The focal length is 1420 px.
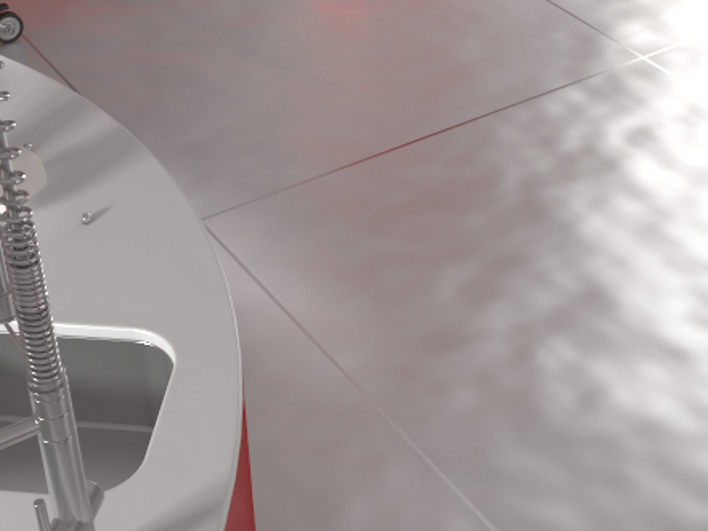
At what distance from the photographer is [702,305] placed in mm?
3360

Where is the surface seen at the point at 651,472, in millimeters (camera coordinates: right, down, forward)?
(607, 424, 2937)

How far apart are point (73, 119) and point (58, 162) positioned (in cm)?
13

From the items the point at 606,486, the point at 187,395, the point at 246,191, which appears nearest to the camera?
the point at 187,395

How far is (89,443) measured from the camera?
2.04 m

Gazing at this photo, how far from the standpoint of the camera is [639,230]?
3.60m

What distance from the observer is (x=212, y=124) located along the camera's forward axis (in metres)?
4.03

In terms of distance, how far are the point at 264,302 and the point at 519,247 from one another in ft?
2.16

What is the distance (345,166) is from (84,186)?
66.0 inches

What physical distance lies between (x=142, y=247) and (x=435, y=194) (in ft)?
5.66

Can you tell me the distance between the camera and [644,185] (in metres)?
3.76

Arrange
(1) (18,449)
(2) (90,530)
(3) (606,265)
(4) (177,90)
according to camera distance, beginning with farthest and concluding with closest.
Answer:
(4) (177,90), (3) (606,265), (1) (18,449), (2) (90,530)

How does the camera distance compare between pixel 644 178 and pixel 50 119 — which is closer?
pixel 50 119

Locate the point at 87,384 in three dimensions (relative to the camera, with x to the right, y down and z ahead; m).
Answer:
(-0.38, 0.17, 2.02)

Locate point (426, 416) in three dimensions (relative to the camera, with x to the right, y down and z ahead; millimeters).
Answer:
(155, 325, 3077)

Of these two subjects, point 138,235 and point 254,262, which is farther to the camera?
point 254,262

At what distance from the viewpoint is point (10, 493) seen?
1711 millimetres

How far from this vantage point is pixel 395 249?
3.55 metres

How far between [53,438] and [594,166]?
2607 millimetres

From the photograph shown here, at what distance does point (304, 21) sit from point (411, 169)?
91 centimetres

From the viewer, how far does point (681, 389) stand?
3135 mm

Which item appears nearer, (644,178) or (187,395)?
(187,395)

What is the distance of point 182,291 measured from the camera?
6.62 ft
